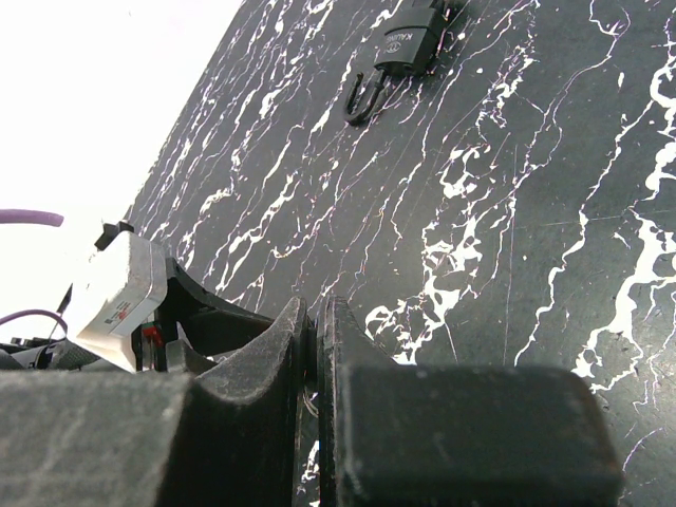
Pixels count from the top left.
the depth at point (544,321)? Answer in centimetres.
23.2cm from the camera.
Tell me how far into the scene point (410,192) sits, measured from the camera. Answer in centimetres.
32.5cm or so.
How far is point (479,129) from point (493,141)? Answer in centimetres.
About 1.8cm, straight-line.
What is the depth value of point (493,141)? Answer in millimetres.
It's 294mm away.
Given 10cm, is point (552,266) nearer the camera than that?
nope
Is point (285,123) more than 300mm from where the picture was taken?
yep
